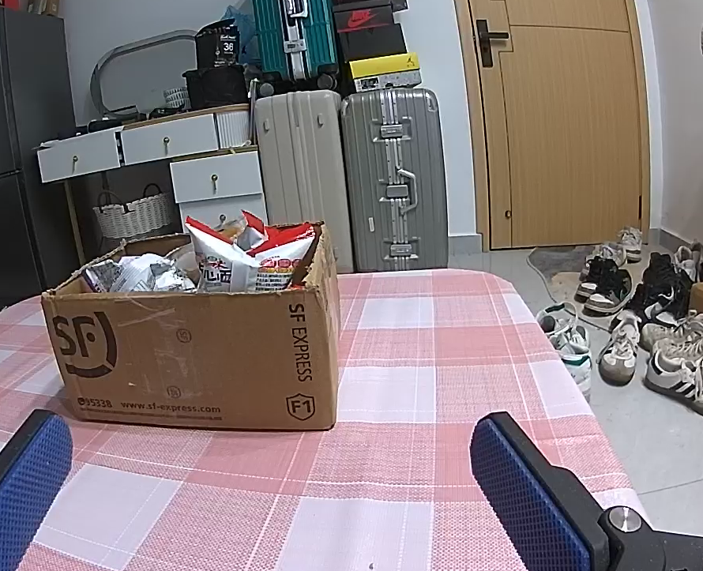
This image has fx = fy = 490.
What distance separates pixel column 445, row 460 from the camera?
270 mm
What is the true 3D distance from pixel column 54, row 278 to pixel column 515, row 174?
2191 mm
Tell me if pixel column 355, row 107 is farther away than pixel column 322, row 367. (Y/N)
Y
